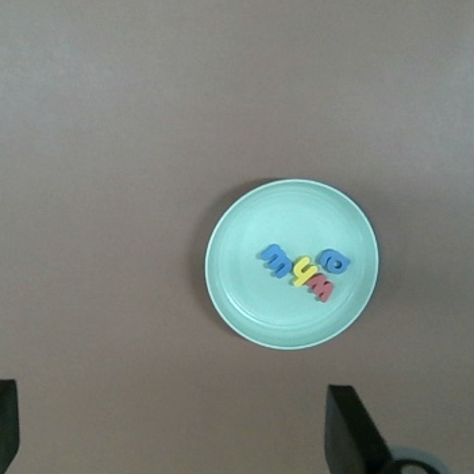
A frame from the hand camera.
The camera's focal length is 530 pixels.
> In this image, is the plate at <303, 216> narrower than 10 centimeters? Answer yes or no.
No
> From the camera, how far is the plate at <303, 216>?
61.1 centimeters
